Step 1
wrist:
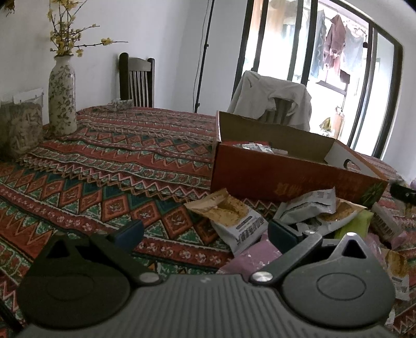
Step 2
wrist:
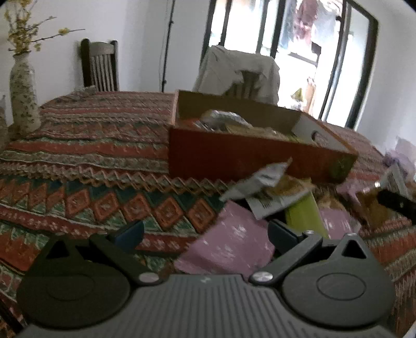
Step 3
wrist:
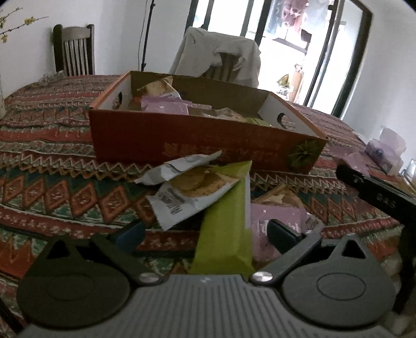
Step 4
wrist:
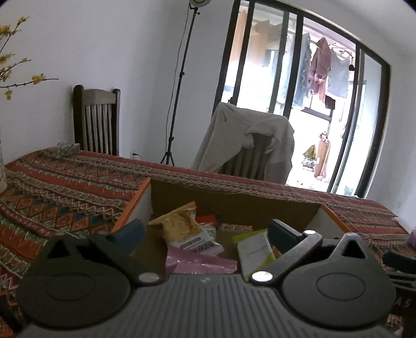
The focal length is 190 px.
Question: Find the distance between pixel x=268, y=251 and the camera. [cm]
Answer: Approx. 21.5 cm

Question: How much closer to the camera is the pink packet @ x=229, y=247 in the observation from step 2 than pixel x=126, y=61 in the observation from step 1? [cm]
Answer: 54.5 cm

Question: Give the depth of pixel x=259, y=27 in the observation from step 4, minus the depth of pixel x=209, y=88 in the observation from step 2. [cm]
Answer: 75.6 cm

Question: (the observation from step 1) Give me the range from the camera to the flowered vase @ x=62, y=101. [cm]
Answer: Approx. 32.8 cm

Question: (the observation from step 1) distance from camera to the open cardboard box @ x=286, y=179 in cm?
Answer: Approx. 24.2 cm

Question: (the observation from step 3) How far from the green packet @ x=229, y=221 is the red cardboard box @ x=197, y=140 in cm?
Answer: Approx. 11.2 cm

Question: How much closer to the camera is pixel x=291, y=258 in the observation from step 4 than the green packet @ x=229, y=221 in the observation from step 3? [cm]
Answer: 7.2 cm

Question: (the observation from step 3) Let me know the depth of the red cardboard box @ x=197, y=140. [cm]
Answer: Approx. 22.2 cm

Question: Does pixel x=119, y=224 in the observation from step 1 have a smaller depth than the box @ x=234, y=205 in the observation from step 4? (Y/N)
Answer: Y

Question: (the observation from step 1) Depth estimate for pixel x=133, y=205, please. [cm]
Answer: Approx. 21.5 cm

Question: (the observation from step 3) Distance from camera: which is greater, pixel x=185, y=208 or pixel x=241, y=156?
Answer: Pixel x=241, y=156

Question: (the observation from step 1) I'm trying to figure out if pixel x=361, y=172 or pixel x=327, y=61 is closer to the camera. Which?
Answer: Pixel x=361, y=172

